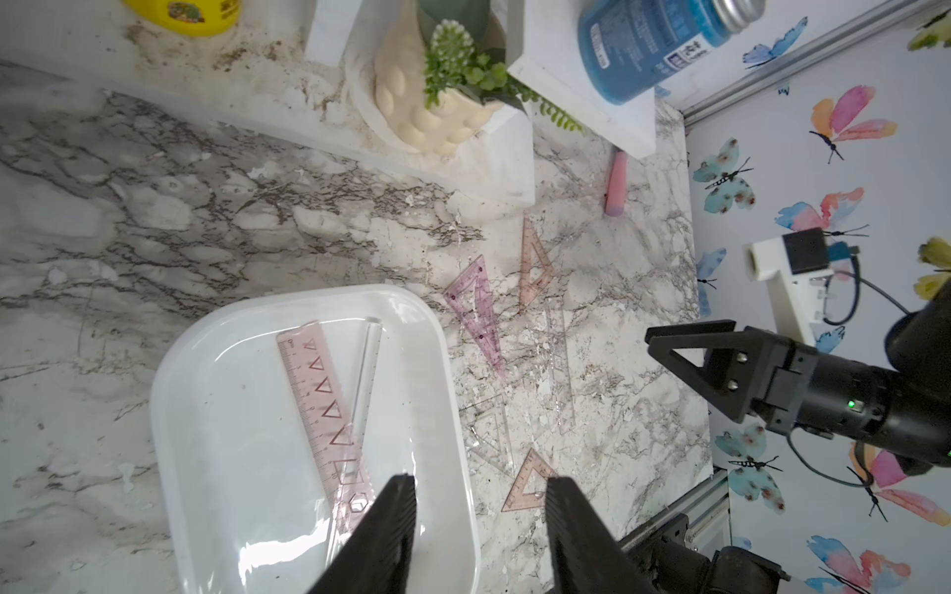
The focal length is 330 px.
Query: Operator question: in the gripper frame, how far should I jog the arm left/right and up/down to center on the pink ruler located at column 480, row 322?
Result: 0.2 centimetres to the right / 9.1 centimetres down.
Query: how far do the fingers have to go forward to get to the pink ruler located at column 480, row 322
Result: 24.6 centimetres.
